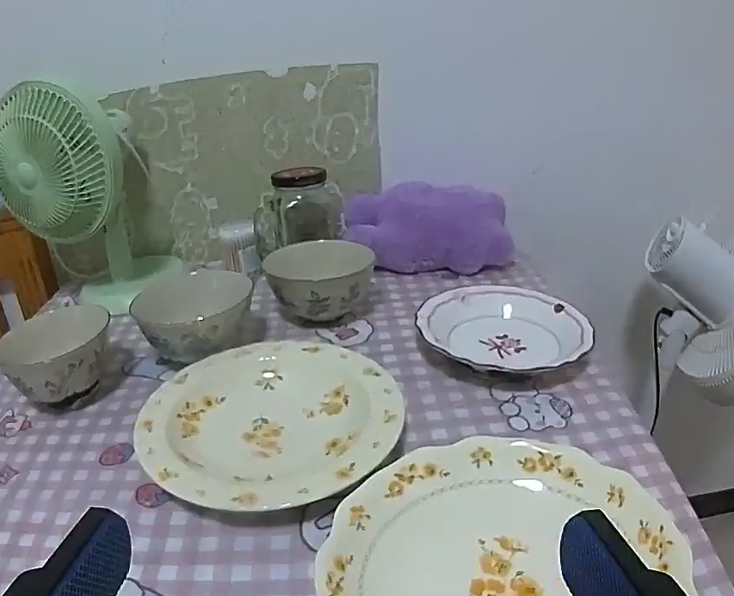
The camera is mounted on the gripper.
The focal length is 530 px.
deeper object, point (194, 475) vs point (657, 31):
point (657, 31)
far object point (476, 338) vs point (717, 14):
point (717, 14)
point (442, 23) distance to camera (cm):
66.5
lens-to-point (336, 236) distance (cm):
70.9
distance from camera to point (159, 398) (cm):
40.4
